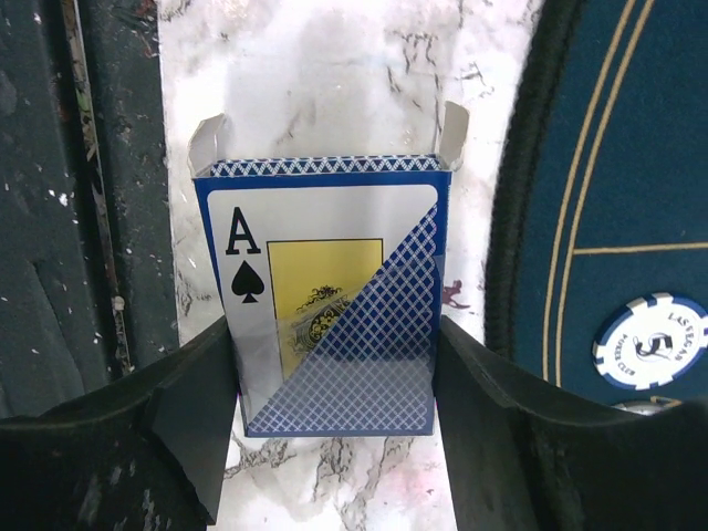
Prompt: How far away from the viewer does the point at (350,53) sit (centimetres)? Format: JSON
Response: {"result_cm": 11.7}

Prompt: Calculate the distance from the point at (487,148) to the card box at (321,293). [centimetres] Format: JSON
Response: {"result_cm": 6.5}

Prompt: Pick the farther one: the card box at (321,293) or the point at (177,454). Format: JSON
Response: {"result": "card box at (321,293)"}

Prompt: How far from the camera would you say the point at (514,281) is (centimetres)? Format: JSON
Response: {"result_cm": 14.3}

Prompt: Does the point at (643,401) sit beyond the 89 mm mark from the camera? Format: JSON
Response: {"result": true}

